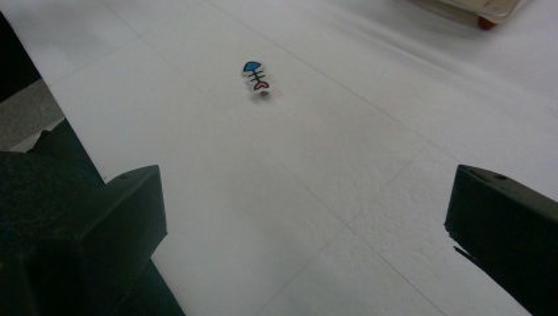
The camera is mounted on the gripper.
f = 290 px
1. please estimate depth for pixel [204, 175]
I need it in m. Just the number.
0.218
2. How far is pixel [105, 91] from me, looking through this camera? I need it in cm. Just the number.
27.9
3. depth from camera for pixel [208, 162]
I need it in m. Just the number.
0.224
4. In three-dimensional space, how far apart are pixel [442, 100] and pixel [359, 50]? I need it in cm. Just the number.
8.9
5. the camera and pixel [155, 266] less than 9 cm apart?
no
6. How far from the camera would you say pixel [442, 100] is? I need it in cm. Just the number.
23.3
